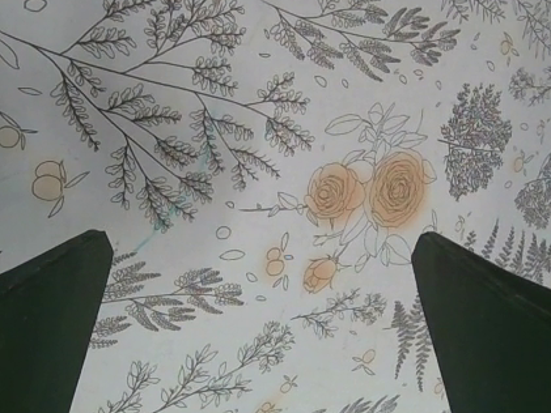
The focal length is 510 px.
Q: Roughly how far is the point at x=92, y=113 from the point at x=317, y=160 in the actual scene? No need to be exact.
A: 10 centimeters
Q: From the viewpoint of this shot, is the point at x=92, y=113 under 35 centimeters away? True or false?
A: true
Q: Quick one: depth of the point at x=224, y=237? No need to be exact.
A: 21 centimeters
